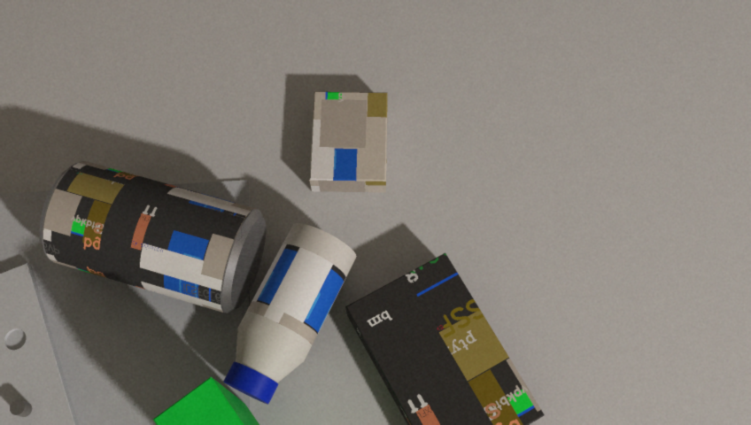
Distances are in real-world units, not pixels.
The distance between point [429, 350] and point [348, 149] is 143 mm.
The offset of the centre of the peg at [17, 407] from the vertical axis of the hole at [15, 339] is 45 mm.
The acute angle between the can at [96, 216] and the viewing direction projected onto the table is 72°.
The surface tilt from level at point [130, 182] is 42°.
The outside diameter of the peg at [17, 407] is 9 mm.
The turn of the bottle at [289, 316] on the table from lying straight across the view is 65°.
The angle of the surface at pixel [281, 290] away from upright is 77°.
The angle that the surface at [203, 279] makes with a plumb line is 47°.
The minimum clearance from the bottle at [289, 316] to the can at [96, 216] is 7 mm.
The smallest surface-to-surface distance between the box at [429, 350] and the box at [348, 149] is 62 mm.
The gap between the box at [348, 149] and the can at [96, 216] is 41 mm.
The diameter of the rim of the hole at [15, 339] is 13 mm.
